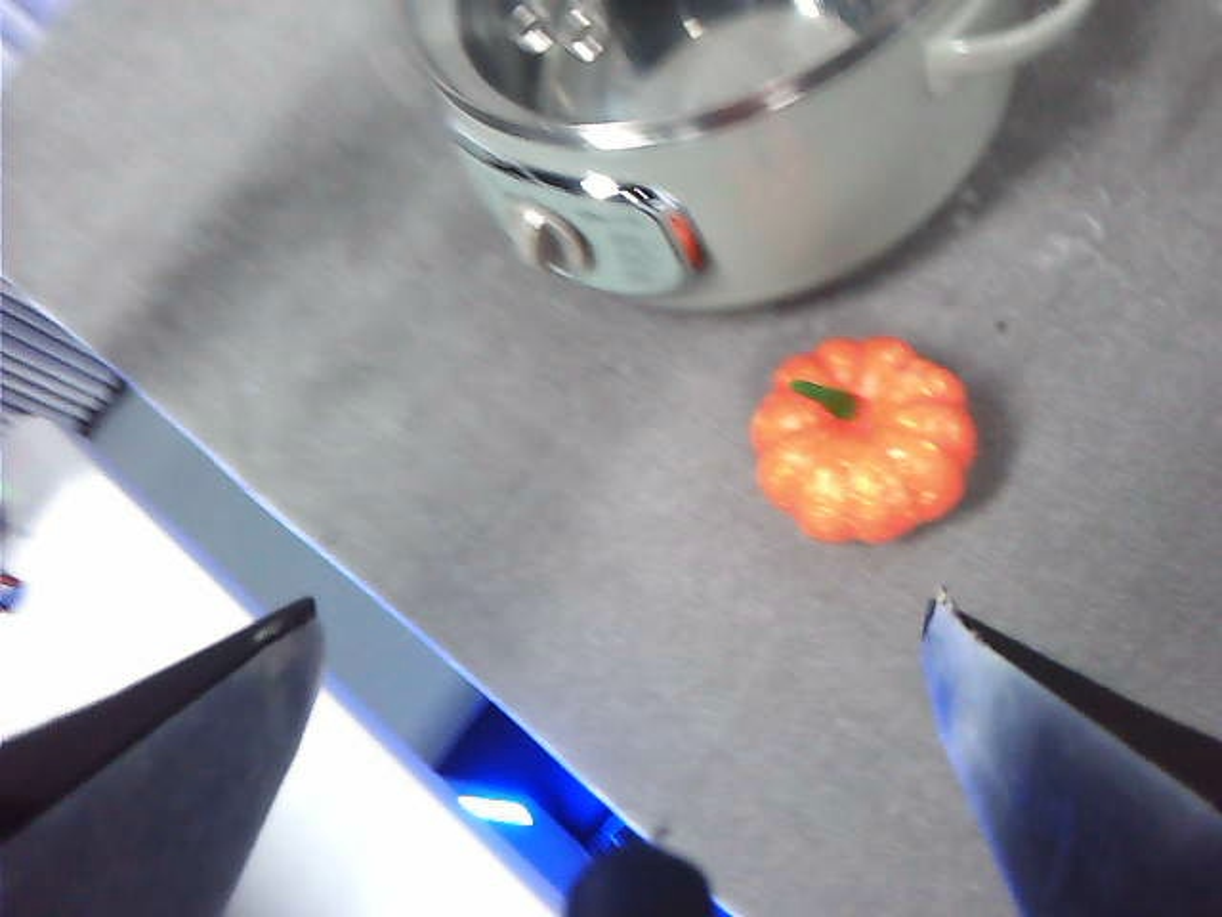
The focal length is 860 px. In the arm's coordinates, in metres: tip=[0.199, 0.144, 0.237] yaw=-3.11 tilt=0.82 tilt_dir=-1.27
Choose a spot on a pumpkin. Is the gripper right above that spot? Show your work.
Pumpkin: at (863, 438)
Where the gripper would land: (781, 751)
Error right in the picture ≈ 0.043 m
Error up in the picture ≈ 0.103 m
Picture right, in the arm's axes = (cos(yaw), sin(yaw)) = (cos(-3.11), sin(-3.11)) = (-1.000, -0.032)
Picture up, in the arm's axes = (-sin(yaw), cos(yaw)) = (0.032, -1.000)
Move = error right × picture right + error up × picture up = 0.043 × (-1.000, -0.032) + 0.103 × (0.032, -1.000) = (-0.040, -0.104) m
Goal = tip + move = (0.199, 0.144) + (-0.040, -0.104) = (0.159, 0.040) m
Length of the move = √((-0.040)² + (-0.104)²) = 0.111 m
Lined up (within 0.02 m)? 0.111 ≥ 0.02, so no
